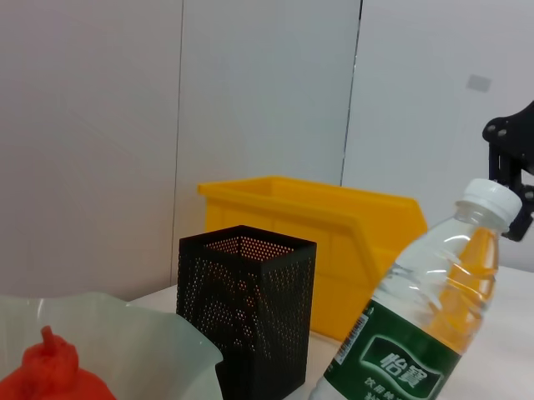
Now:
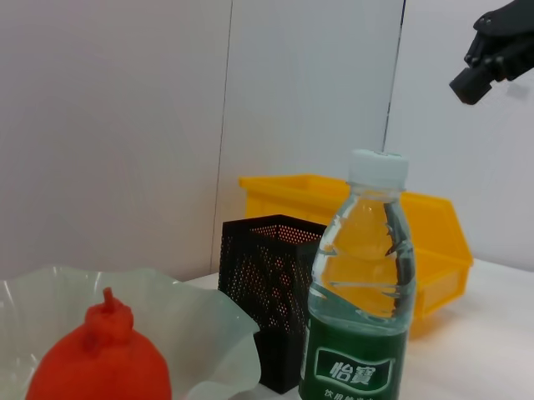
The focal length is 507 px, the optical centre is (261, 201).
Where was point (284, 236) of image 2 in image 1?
[246, 248]
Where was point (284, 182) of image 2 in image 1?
[246, 187]
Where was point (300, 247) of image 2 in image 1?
[266, 263]
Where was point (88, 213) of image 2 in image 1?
[29, 231]
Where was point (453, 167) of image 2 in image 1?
[415, 164]
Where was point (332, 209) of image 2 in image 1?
[299, 216]
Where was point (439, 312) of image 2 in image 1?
hidden
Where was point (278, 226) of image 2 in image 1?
[240, 237]
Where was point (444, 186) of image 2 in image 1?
[406, 182]
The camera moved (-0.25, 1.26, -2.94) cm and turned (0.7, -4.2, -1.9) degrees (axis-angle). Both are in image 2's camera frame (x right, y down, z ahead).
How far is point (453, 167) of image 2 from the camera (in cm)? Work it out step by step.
In image 1: (415, 164)
Lens distortion: small
With the camera's turn undone = (415, 164) rotated by (-0.7, 4.2, 1.9) degrees = (458, 175)
Disparity in y = 175 - 167 = 8 px, too small to triangulate
Depth by eye ≈ 82.5 cm
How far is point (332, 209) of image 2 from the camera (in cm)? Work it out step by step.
In image 1: (299, 216)
Lens distortion: small
With the camera's turn undone = (299, 216) rotated by (-0.7, 4.2, 1.9) degrees = (336, 224)
Disparity in y = 224 - 209 = 15 px
Pixels from centre = 224 - 201 = 23 px
Depth = (focal length × move down - pixels from centre × move ahead) / disparity = (507 × 1.26 - 23 × (-2.94)) / 15 = (638.82 - (-67.62)) / 15 = 706.44 / 15 = 47.1 cm
